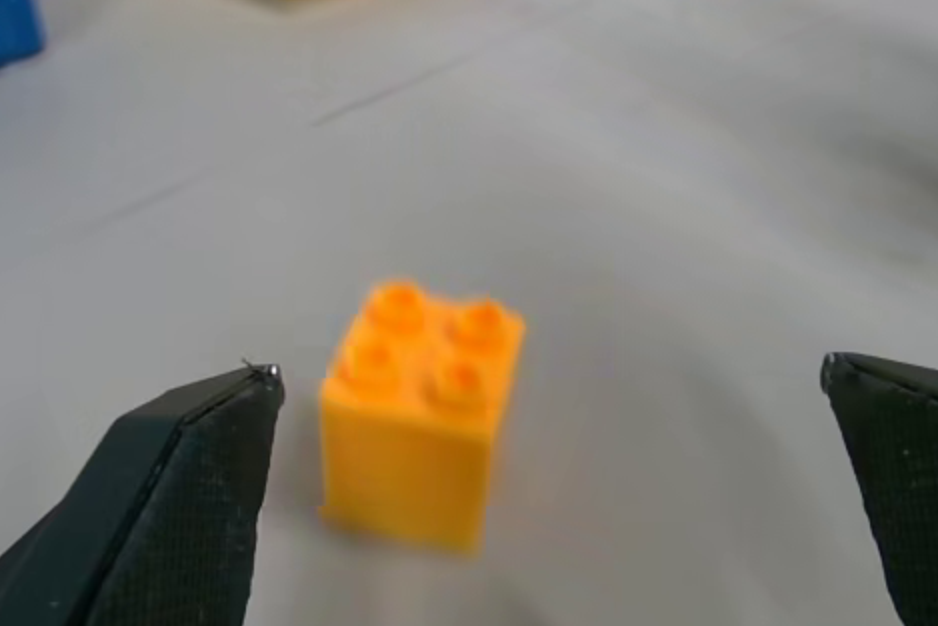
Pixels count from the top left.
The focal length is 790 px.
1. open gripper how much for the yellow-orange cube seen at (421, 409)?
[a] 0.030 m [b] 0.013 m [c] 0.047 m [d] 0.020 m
a
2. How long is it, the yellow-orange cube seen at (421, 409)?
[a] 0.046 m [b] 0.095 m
a
